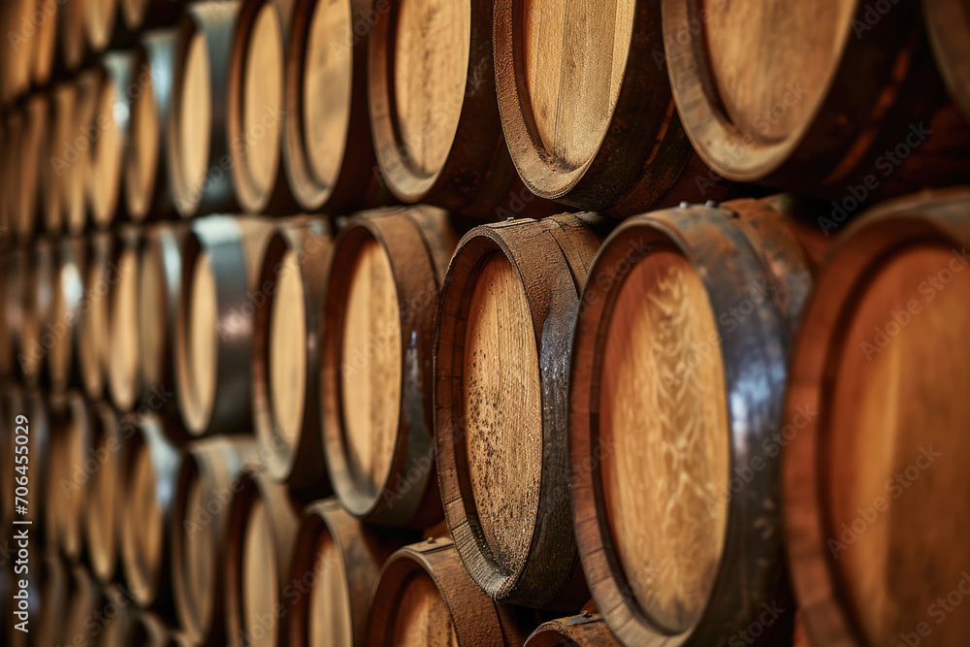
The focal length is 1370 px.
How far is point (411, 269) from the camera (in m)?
2.358
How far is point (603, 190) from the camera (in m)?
1.871
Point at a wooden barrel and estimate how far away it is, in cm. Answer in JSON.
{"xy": [513, 404], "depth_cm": 206.1}
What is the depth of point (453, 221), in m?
2.456
